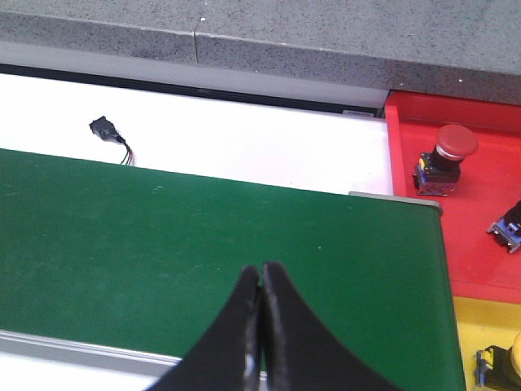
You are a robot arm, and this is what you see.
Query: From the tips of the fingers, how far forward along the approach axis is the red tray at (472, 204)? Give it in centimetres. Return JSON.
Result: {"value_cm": 27.6}
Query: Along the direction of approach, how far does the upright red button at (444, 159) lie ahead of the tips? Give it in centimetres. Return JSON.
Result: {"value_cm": 25.8}
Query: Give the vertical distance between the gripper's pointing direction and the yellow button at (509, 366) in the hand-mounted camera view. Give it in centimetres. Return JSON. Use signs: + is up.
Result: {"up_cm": -14.3}
